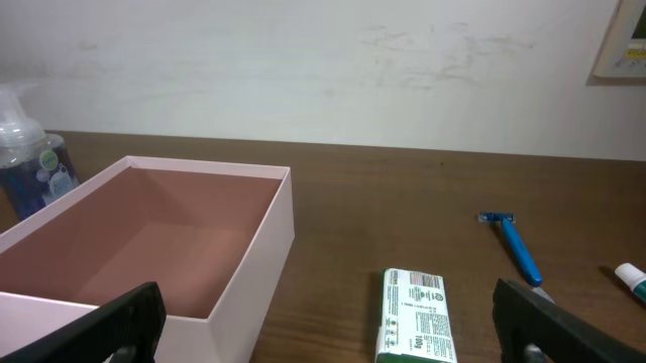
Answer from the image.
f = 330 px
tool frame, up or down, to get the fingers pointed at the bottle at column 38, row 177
down
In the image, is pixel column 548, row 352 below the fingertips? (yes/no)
yes
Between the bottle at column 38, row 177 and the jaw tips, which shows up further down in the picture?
the jaw tips
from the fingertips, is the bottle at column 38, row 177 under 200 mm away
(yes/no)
no
